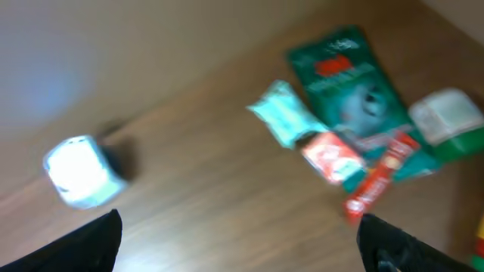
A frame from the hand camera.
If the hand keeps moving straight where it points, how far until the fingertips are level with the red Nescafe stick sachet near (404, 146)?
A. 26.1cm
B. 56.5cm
A

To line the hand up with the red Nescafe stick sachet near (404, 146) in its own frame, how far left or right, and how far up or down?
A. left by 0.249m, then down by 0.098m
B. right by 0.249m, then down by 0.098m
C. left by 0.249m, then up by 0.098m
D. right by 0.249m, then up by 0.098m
B

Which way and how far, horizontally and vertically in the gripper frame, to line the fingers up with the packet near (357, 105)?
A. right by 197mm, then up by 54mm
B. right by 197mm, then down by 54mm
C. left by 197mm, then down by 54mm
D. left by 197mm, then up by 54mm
B

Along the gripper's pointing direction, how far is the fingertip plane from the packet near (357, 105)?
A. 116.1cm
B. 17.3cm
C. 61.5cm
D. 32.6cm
D

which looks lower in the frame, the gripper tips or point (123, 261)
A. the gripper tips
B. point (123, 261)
B

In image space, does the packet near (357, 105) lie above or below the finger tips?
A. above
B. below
A

